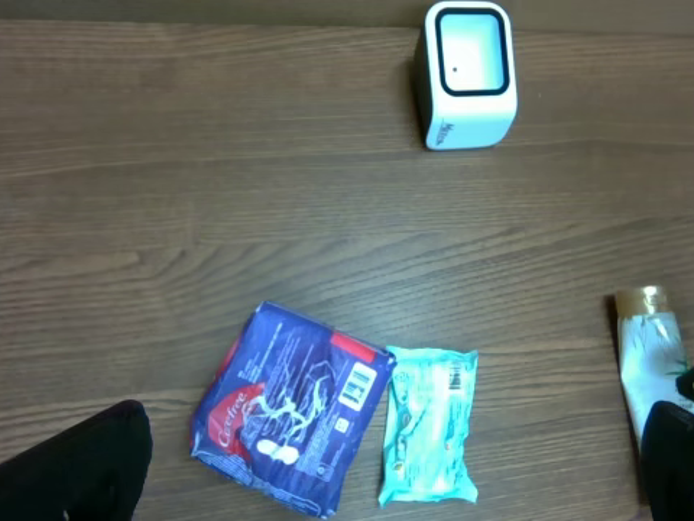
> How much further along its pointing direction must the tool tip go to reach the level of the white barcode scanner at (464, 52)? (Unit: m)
around 0.421 m
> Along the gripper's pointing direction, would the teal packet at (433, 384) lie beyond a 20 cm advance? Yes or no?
yes
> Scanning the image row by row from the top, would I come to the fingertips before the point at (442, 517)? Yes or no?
yes
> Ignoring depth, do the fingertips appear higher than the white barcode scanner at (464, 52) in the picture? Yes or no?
no
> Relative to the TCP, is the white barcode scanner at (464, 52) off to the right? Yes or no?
yes
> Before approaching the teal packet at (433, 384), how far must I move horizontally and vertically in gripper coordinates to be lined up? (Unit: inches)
1.5 in right / 7.8 in down
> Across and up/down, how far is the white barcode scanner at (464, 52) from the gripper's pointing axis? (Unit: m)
0.073 m right / 0.055 m up
